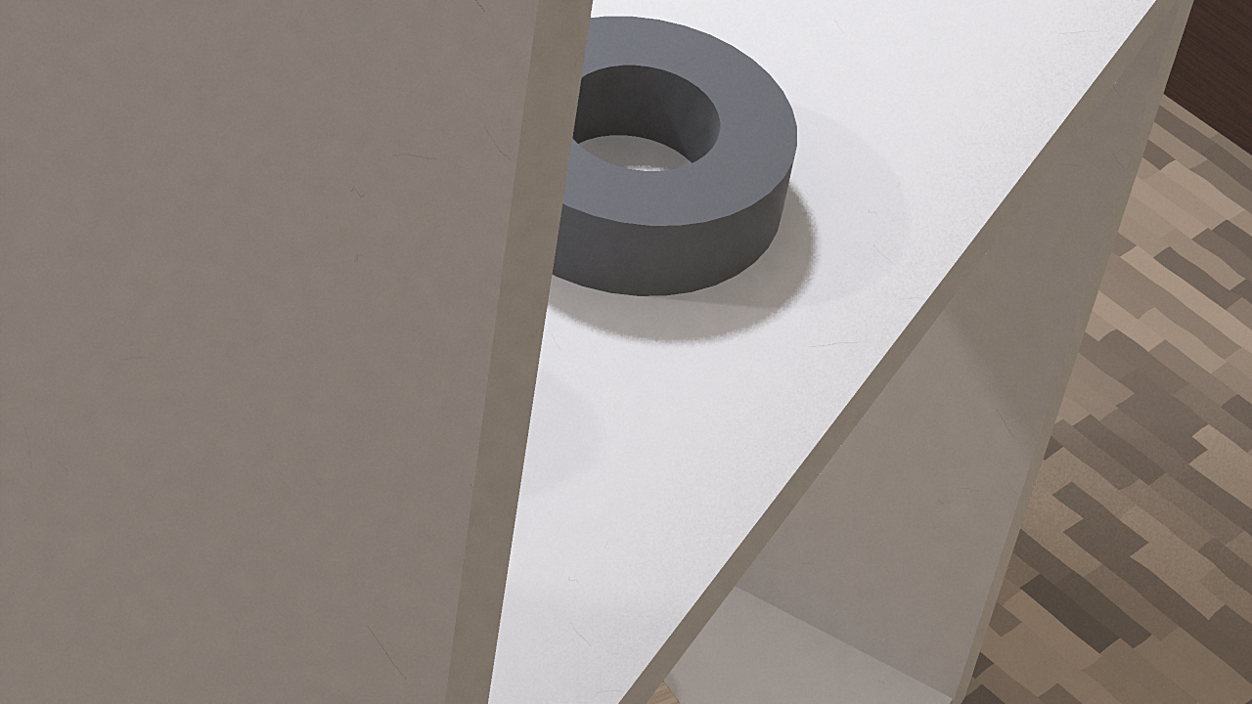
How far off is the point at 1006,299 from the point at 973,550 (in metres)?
0.094

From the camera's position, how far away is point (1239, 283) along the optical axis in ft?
3.491

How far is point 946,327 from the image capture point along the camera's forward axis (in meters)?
0.809

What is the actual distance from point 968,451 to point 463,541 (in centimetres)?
44.5

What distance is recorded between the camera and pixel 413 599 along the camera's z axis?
1.365 ft

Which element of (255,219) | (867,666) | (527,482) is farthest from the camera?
(867,666)

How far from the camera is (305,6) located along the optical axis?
35.7cm

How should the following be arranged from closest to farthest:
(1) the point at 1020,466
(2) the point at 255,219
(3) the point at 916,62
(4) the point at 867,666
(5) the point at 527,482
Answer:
(2) the point at 255,219, (5) the point at 527,482, (3) the point at 916,62, (1) the point at 1020,466, (4) the point at 867,666

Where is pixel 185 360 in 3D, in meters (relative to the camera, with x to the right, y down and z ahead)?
(-0.060, 0.001, 0.410)

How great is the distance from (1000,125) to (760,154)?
0.231 ft

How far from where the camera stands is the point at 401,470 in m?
0.400

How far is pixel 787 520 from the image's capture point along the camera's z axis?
2.911ft

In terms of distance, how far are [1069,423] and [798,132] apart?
0.392 meters

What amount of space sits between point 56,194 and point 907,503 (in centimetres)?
48.4

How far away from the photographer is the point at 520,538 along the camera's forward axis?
0.546m

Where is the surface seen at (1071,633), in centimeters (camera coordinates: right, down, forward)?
(13.8, 8.7, 94.0)

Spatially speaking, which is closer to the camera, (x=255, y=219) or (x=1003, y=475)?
(x=255, y=219)

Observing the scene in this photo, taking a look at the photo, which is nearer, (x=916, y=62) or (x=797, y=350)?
(x=797, y=350)

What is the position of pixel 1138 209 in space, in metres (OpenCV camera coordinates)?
(0.184, -0.051, 1.085)

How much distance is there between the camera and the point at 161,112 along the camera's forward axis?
382mm

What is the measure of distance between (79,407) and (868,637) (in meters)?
0.499

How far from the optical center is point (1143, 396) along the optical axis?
3.339 feet
